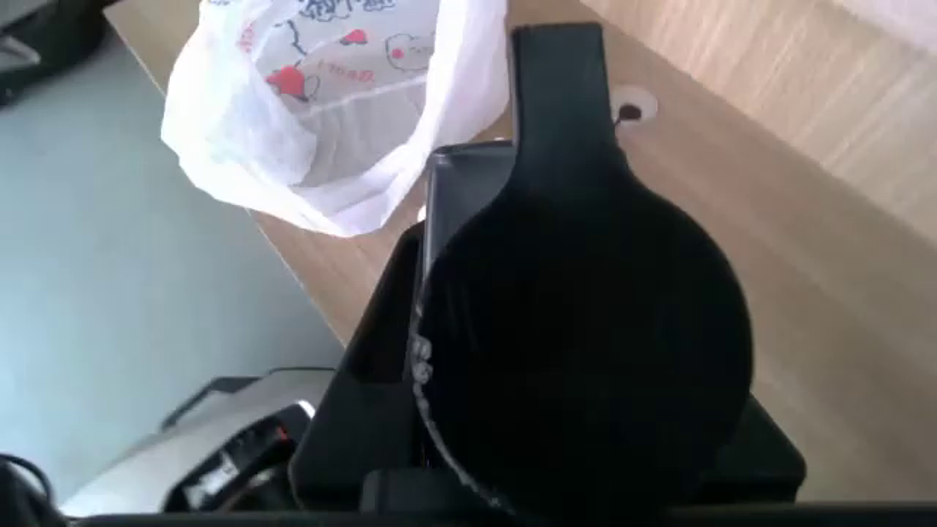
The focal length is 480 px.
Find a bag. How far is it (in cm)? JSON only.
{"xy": [327, 87], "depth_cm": 55.4}
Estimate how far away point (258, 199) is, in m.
0.422
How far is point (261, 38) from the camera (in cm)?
47.0
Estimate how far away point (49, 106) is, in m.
1.519
